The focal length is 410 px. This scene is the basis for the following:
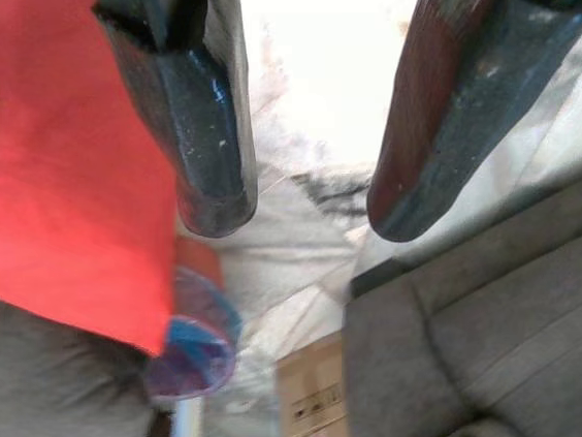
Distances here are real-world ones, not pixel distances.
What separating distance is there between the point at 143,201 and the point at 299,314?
31.35 inches

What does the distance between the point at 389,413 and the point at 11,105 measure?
760 millimetres

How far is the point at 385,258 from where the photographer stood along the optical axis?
1.004 m

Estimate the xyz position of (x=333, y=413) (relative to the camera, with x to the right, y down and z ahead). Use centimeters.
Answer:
(10.5, 48.2, 99.3)

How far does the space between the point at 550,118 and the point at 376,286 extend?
50.0 cm

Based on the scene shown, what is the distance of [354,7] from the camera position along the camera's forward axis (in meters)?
0.679

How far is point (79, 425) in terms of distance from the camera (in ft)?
1.109

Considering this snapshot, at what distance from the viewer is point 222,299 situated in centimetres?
78.1

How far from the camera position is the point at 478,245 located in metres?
0.862

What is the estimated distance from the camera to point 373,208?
10.0 centimetres

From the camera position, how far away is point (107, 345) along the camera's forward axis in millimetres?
378

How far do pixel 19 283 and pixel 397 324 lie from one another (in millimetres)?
711

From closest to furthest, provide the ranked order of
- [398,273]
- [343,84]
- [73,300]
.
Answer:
1. [73,300]
2. [343,84]
3. [398,273]

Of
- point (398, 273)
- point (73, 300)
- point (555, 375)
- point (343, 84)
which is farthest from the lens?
point (398, 273)

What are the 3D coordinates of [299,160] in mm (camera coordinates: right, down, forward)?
(17, -115, 833)

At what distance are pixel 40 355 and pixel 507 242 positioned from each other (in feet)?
2.691

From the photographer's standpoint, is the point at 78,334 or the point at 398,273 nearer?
the point at 78,334

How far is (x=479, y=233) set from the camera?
887mm

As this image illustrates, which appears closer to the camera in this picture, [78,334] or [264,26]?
[78,334]

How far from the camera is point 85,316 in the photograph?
0.337 meters

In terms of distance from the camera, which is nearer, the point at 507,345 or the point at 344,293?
the point at 507,345

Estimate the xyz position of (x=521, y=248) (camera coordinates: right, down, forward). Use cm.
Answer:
(45.1, 6.0, 81.0)

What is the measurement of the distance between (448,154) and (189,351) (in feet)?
2.853
